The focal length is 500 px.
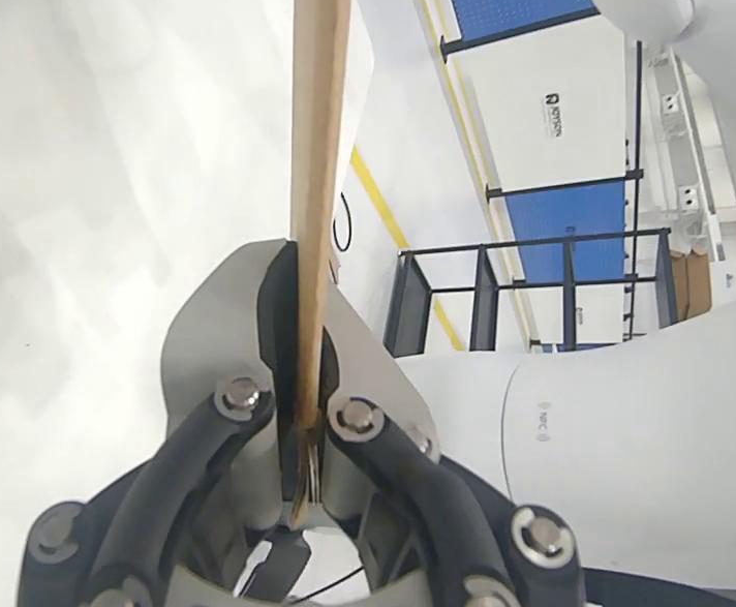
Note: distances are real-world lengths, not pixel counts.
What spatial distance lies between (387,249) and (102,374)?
202.7 cm

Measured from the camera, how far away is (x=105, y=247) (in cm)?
26.3

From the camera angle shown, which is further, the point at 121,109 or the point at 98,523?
the point at 121,109

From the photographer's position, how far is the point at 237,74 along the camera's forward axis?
383 millimetres

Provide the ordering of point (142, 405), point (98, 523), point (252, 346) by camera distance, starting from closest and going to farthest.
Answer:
point (98, 523), point (252, 346), point (142, 405)

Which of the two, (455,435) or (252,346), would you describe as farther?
(455,435)

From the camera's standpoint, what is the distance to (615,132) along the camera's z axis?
3.432 meters

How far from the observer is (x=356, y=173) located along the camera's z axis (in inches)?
77.96

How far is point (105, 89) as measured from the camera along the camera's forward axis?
263mm

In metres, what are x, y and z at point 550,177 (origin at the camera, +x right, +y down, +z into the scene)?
(1.346, -0.936, 3.803)

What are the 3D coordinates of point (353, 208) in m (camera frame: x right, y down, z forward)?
(-0.060, -0.375, 1.954)

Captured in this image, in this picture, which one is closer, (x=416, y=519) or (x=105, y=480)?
(x=416, y=519)

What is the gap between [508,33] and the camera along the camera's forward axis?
3010 mm

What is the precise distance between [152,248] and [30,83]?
11.3cm

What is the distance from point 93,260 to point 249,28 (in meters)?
0.260

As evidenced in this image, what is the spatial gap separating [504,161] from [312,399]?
12.938 ft

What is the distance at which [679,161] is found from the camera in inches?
171.35

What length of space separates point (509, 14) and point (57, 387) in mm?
3357

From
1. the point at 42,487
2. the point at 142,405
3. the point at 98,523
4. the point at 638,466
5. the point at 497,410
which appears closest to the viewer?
the point at 98,523

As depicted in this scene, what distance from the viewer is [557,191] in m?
3.803

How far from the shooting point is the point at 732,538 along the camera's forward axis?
0.369 metres

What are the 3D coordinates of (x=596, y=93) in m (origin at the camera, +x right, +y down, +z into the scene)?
(1.449, -1.330, 3.235)

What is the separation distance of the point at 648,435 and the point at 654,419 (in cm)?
1.4
